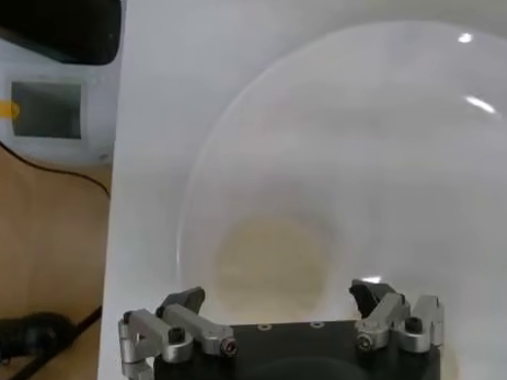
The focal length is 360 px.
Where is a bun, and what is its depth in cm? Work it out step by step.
Location: (269, 257)
Opposite edges: (215, 269), (326, 269)
Apparent size = 326 − 215 = 111 px
True size ≈ 8.2 cm
Distance = focal length × true size ÷ apparent size = 360 × 8.2 ÷ 111 = 26.6 cm
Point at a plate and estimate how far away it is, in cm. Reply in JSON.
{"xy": [476, 142], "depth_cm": 25.9}
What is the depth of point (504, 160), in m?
0.259
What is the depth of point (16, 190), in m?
1.074
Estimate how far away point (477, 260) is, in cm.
26.3
